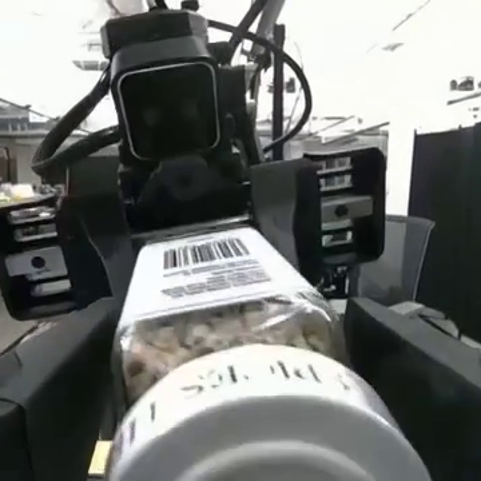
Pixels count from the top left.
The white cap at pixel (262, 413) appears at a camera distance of 0.054 m.
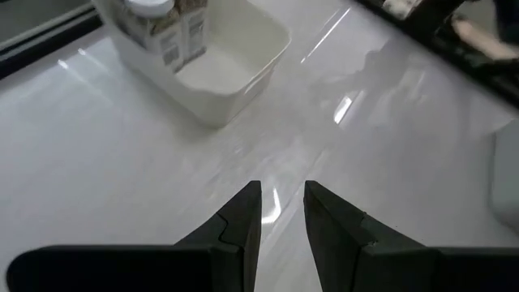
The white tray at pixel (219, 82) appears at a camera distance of 0.345 m.
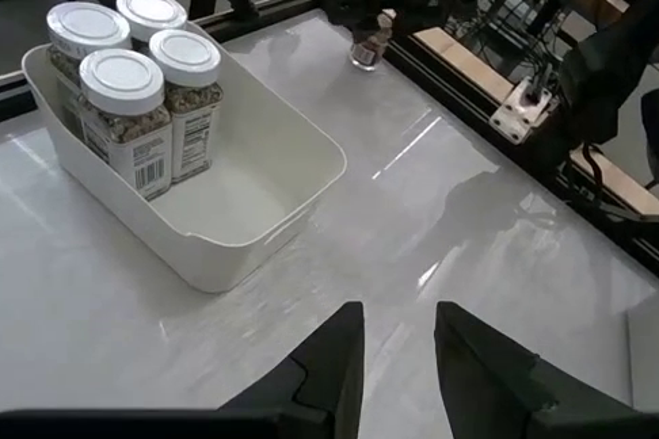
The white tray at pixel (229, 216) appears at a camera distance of 0.357 m.
